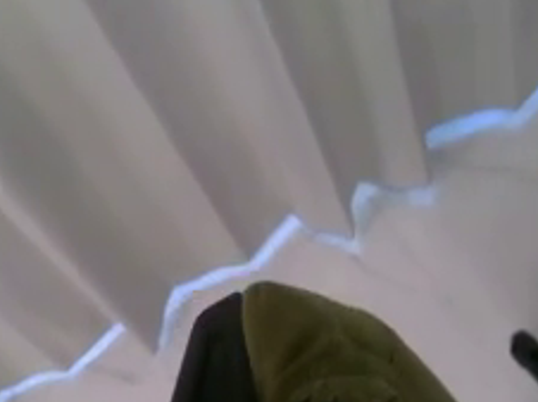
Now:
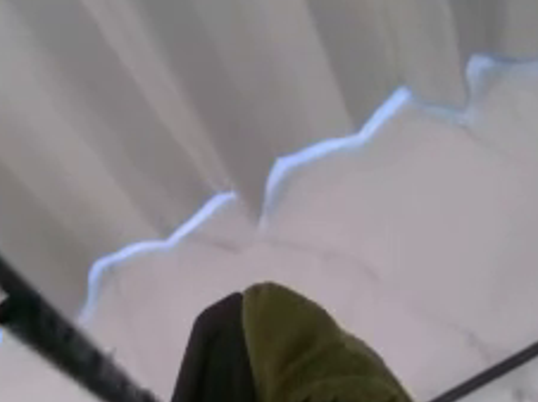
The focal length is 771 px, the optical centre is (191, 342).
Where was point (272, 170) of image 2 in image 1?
[169, 297]
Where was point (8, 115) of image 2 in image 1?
out of view
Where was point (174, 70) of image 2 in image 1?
[52, 221]
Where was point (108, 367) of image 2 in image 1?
out of view
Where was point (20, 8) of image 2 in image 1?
out of view
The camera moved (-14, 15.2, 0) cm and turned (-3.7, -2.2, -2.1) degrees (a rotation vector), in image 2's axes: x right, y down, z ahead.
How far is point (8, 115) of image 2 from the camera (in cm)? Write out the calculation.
Match in image 1: out of view, so can't triangulate
Estimated depth ≈ 124.1 cm
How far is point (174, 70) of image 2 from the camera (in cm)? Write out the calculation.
Match in image 1: (52, 221)
Lens distortion: small
Corrected for the turn = (52, 221) rotated by (3.7, 2.2, 2.1) degrees = (86, 166)
Shift in y = 166 − 70 = 96 px
Pixels from centre = 166 − 342 = -176 px
Depth = (focal length × move down − pixels from centre × move ahead) ÷ shift = (771 × 15.2 − (-176) × 0) ÷ 96 = (11719.2 − 0) ÷ 96 = 11719.2 ÷ 96 = 122.1 cm
